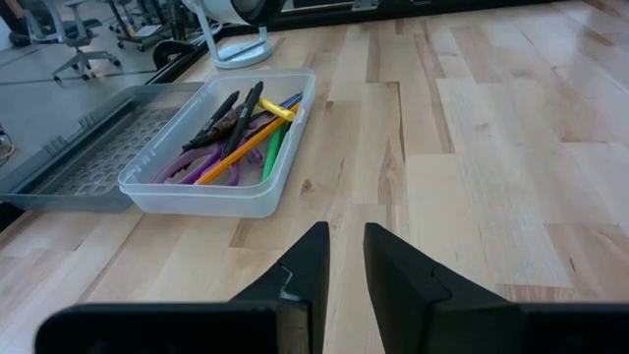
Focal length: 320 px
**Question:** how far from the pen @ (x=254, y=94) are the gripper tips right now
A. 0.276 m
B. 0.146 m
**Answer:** A

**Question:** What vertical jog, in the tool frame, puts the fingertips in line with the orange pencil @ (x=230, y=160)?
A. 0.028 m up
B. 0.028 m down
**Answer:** B

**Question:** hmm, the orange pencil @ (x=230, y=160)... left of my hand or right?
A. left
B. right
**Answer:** A

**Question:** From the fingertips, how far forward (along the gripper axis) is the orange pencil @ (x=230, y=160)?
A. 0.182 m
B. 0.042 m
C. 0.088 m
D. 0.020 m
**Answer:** A

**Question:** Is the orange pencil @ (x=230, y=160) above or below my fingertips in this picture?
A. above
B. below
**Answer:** A

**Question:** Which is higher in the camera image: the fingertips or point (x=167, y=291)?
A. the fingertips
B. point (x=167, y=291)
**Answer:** A

